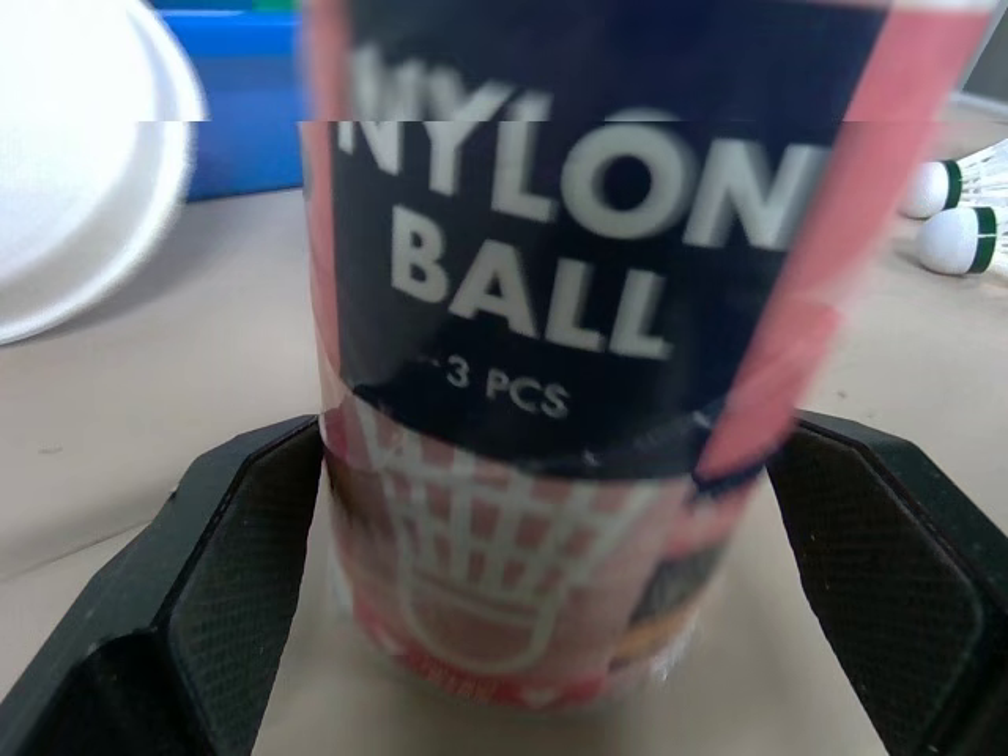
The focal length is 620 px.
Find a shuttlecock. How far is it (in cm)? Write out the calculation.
Position in the image: (964, 240)
Opposite edges: (962, 208), (962, 273)
Apparent size = 273 − 208 = 65 px
True size ≈ 2.6 cm
Distance from the camera = focal length × true size ÷ apparent size = 620 × 2.6 ÷ 65 = 24.8 cm
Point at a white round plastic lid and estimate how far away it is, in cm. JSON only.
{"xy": [100, 109], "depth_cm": 14.8}
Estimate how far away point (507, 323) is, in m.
0.06
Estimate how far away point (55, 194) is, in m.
0.14
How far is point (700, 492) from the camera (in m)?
0.07
